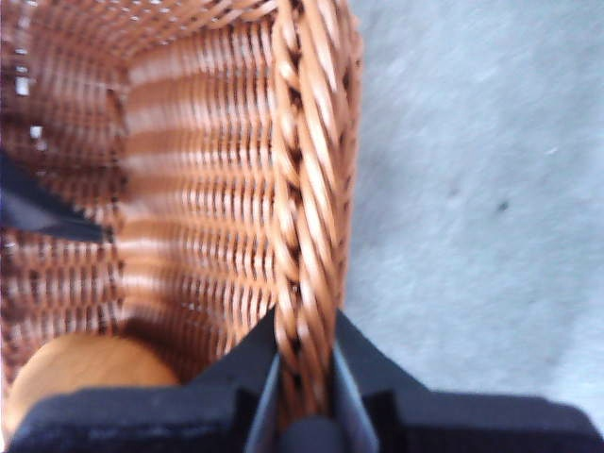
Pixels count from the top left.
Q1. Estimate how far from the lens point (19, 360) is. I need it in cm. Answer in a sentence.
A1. The camera is 19.5 cm from point (19, 360).

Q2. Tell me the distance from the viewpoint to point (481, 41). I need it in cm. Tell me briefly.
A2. Roughly 22.4 cm.

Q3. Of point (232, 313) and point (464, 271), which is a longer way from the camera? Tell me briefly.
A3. Point (464, 271), I'd say.

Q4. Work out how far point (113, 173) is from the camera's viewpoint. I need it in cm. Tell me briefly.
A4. 22.3 cm.

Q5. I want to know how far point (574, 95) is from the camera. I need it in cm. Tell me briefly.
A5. About 19.8 cm.

